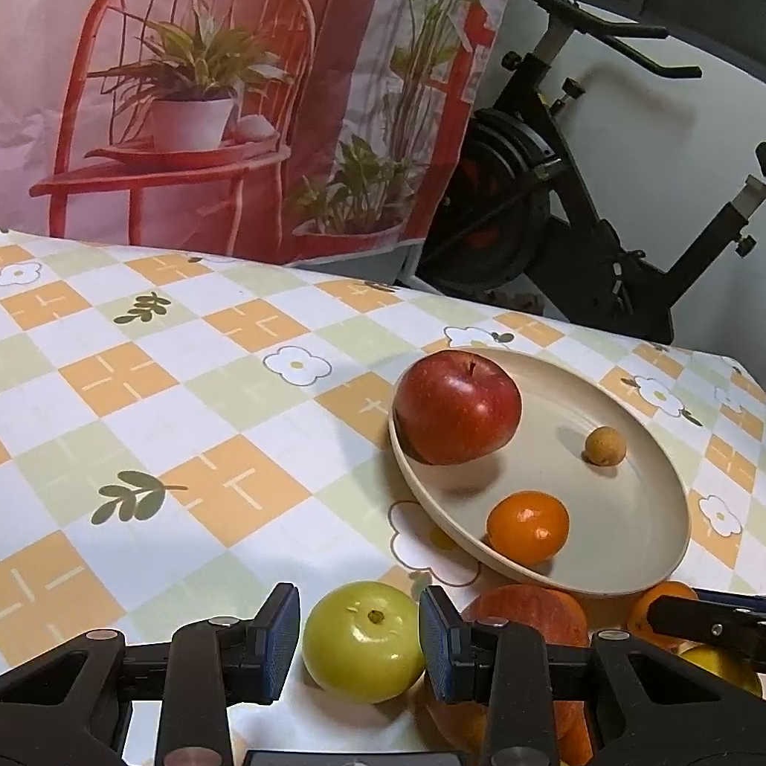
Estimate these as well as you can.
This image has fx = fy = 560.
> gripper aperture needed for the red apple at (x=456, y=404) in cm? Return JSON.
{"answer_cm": 6.7}
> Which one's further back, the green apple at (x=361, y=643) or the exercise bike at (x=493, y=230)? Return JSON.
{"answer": "exercise bike"}
